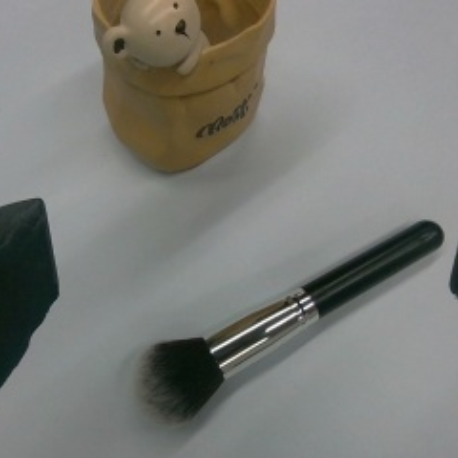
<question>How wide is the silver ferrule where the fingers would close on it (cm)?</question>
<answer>about 1.7 centimeters</answer>
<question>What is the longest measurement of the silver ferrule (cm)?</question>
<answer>about 5.0 centimeters</answer>
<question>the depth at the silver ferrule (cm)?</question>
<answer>about 17.8 centimeters</answer>
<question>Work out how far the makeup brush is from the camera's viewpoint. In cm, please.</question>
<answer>about 16.8 centimeters</answer>
